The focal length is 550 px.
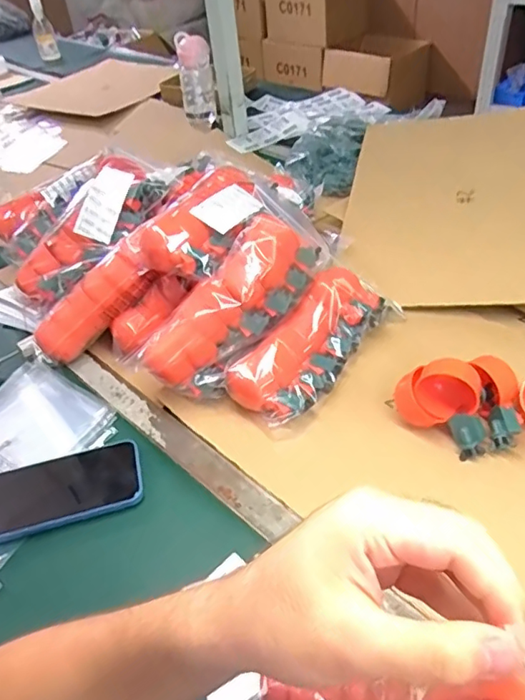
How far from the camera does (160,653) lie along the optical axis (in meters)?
0.265

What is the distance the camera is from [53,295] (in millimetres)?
718

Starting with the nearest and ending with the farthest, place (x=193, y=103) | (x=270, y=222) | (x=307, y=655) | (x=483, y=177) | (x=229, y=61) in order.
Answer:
(x=307, y=655) → (x=270, y=222) → (x=483, y=177) → (x=229, y=61) → (x=193, y=103)

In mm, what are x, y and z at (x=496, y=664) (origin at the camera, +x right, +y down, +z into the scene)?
(86, 116, 203)

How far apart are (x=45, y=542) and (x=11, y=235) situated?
484mm

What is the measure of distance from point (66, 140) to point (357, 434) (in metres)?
1.125

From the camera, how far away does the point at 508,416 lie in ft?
1.854

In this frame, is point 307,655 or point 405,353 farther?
point 405,353

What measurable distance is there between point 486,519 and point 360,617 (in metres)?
0.352

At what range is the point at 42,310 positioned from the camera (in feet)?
2.413

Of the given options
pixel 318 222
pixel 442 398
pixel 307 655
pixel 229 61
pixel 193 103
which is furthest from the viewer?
pixel 193 103

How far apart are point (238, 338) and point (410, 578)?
41.3 cm

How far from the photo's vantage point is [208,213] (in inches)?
25.72

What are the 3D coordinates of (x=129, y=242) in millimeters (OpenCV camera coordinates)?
(-165, -133, 683)

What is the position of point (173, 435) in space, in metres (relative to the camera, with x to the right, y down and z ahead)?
(-0.101, 0.097, 0.621)

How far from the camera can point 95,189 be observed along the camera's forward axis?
73.4 cm

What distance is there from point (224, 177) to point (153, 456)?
36.8 centimetres

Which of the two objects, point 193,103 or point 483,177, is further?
point 193,103

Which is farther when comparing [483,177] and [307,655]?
[483,177]

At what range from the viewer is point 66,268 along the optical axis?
730 mm

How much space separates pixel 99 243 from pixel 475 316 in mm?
509

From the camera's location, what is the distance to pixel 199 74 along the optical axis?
1.287m

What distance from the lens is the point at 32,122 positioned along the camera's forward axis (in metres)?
1.414
